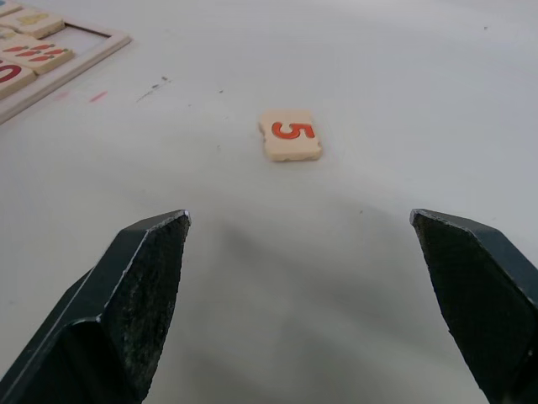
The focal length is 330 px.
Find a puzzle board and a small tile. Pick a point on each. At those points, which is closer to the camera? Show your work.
Puzzle board: pixel (92, 42), depth ≈ 22.2 cm
Small tile: pixel (290, 139), depth ≈ 16.2 cm
Comparison: 16.2 < 22.2
Answer: small tile
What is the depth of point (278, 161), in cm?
15.8
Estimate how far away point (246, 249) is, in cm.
12.6
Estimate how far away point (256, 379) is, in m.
0.097
